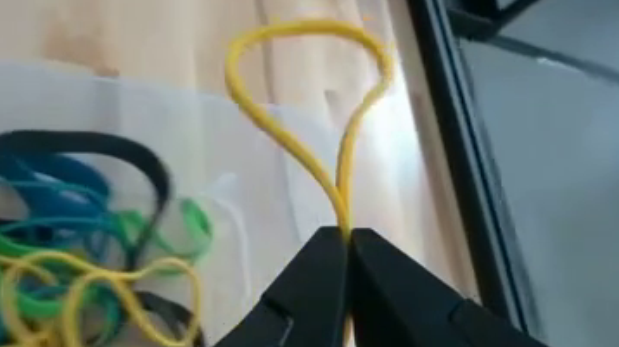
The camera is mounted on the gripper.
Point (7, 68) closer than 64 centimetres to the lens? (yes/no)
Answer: Yes.
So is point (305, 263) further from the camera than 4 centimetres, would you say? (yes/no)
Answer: Yes.
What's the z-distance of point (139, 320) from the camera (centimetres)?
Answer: About 22.1 centimetres.
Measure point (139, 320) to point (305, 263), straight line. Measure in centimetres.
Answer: About 15.6 centimetres.
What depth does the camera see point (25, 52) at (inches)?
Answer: About 10.7 inches.
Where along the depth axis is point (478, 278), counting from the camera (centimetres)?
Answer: About 37.2 centimetres.
